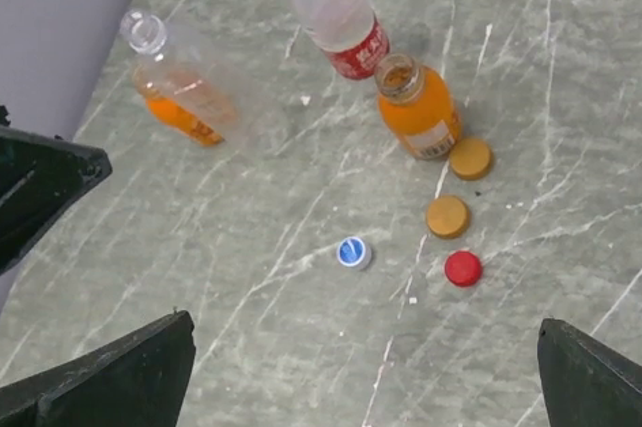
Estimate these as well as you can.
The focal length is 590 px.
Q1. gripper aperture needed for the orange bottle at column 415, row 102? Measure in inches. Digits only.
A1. 2.4

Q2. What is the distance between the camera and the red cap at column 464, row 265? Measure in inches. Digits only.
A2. 20.8

